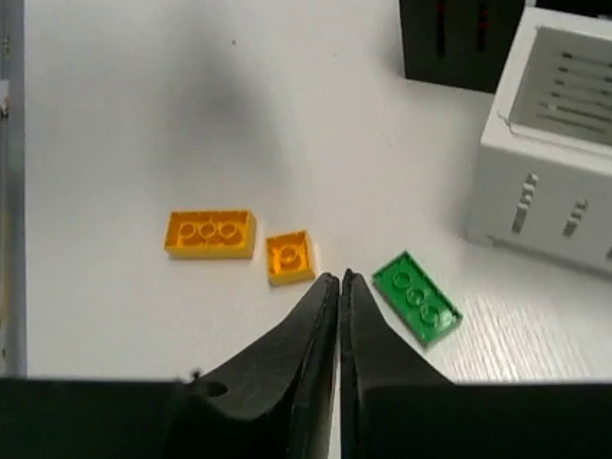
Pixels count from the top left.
### If the green lego at <401, 280> were pushed to the right in the image, would it end up nearer the photo's centre?
no

### The green lego at <401, 280> would end up on which side, left or right, if the picture were turned through 360°?
right

